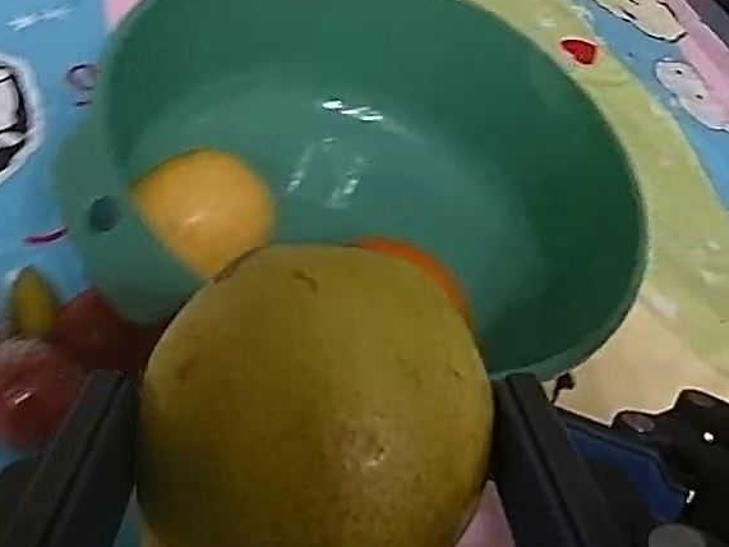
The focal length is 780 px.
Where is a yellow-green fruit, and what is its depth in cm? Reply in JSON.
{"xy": [318, 392], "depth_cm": 10.0}
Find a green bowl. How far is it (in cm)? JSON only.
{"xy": [382, 104], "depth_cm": 36.9}
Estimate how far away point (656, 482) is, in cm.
12.8
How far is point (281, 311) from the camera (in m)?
0.108
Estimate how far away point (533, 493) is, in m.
0.094
